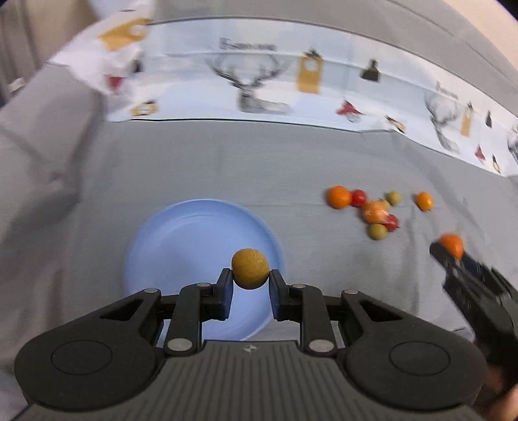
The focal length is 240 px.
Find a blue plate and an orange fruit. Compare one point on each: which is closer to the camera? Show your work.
Blue plate: pixel (186, 244), depth ≈ 30.6 cm
Orange fruit: pixel (339, 198), depth ≈ 36.4 cm
Depths: 30.6 < 36.4
Closer: blue plate
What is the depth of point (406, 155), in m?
0.463
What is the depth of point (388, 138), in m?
0.479
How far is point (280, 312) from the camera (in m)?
0.096
